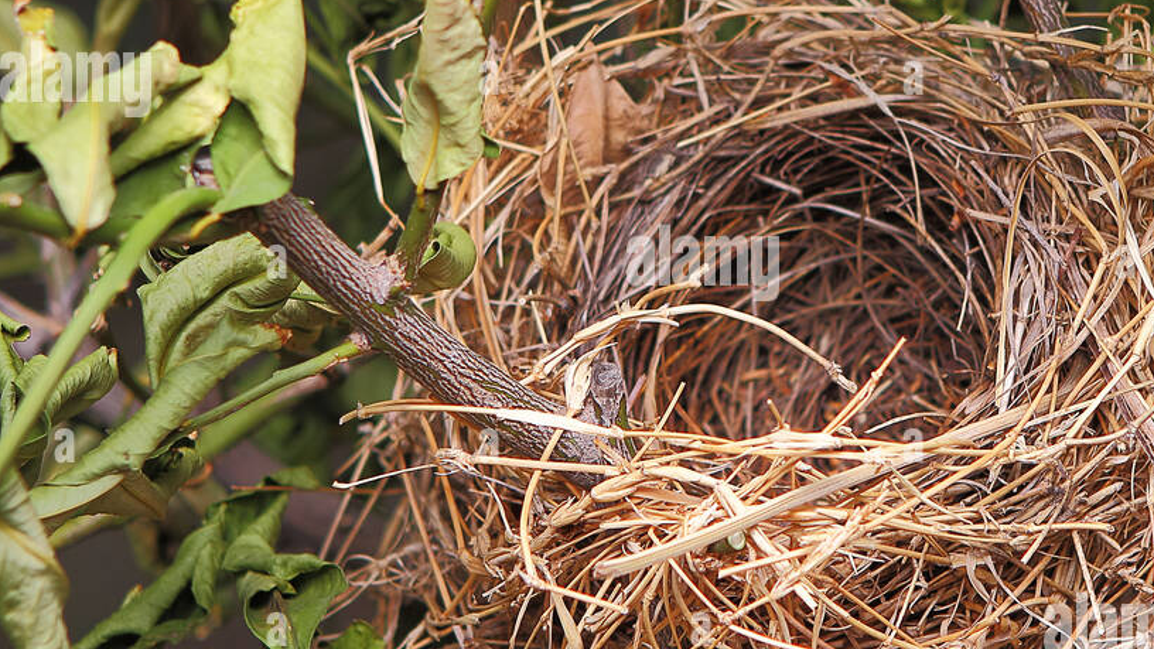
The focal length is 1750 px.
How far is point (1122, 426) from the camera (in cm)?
22.8
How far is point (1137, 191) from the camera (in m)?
0.24
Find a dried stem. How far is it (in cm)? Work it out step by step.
Pixel: (415, 334)
Endpoints: (249, 209), (598, 478)
Apparent size = √((598 - 249)² + (478 - 209)²) = 441 px
Actual size ≈ 4.9 cm
Depth = focal length · actual size / apparent size = 1750 · 4.9 / 441 = 19.4 cm
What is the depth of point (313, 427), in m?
0.29
